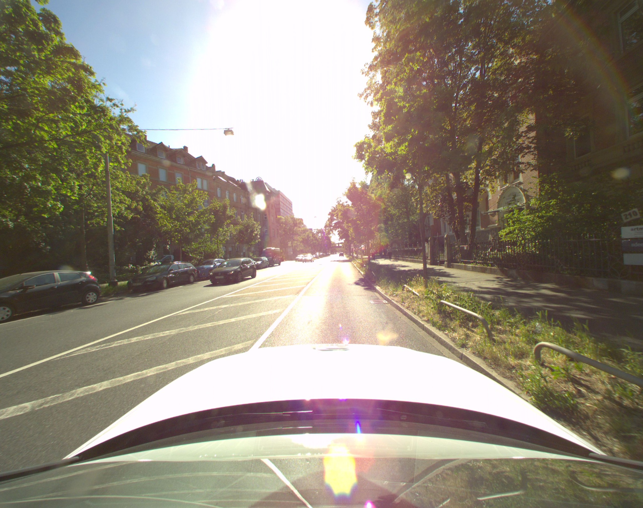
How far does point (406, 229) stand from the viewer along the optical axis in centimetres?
3543

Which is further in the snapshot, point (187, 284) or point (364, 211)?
point (364, 211)

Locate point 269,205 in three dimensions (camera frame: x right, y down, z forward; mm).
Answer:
(-14388, -11813, 60785)

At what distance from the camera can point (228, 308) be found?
6.89 meters

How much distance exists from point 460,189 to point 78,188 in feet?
57.9

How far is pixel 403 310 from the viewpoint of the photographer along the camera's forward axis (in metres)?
6.17

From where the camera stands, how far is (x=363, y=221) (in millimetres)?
21232

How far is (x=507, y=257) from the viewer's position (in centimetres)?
989

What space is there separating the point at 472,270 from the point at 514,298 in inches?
247

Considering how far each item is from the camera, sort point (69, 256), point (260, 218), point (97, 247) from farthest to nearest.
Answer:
1. point (260, 218)
2. point (97, 247)
3. point (69, 256)

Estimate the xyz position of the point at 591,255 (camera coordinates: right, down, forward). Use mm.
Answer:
(7942, 86, 7188)

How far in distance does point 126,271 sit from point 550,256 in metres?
26.8

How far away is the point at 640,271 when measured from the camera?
5118 mm

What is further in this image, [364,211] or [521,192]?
[364,211]

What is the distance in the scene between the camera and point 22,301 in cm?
757

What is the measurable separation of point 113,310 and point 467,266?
48.2 ft

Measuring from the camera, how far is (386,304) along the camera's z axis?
715 cm

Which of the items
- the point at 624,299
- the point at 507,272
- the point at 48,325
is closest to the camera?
the point at 624,299

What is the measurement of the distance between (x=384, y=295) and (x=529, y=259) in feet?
17.4

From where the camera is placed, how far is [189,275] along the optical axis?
15.9 metres

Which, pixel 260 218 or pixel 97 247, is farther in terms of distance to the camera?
pixel 260 218

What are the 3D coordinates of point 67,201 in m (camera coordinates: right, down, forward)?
(-16.11, -3.14, 15.00)

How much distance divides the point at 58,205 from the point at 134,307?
9.39m
